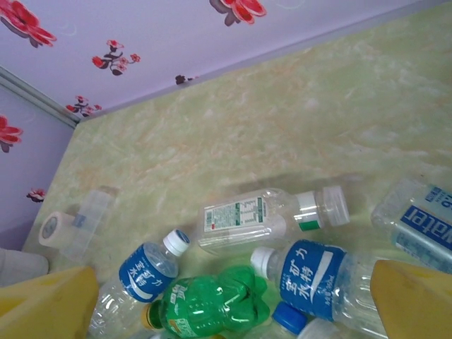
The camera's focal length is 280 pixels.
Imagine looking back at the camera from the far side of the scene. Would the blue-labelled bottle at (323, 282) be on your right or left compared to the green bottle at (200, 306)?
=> Left
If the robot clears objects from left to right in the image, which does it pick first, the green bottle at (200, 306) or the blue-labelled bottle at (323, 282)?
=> The green bottle
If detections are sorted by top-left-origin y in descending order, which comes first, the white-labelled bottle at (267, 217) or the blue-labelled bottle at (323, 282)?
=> The blue-labelled bottle
